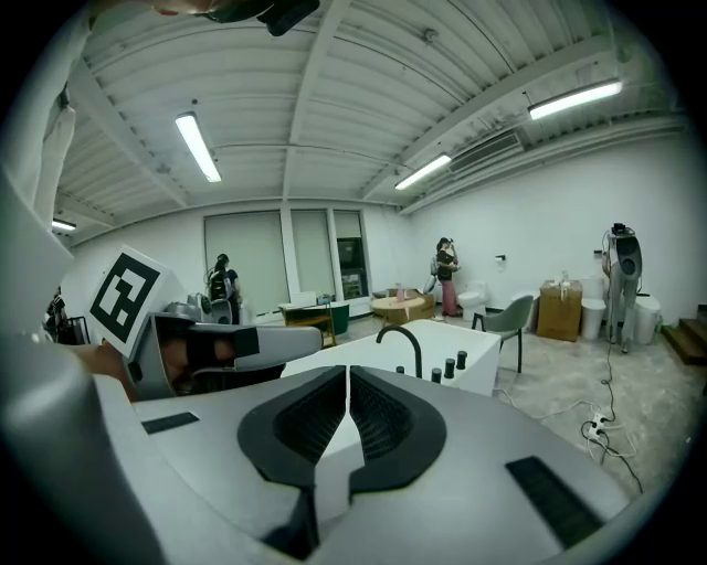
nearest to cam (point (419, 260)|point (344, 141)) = Point (344, 141)
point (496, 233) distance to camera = 2.4 meters
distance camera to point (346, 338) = 2.7 meters
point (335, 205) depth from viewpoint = 3.4 meters
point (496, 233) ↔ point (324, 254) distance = 3.4 meters
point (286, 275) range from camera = 3.1 meters
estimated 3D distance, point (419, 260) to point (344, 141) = 3.3 meters
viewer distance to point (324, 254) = 3.5 meters
